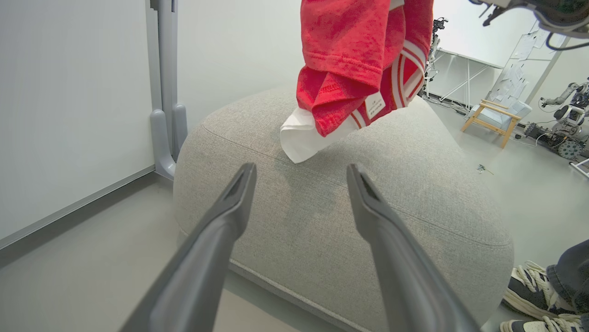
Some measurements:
is there a wooden-framed armchair here
Return a boolean.

true

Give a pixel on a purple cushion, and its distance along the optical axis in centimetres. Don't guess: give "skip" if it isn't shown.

skip

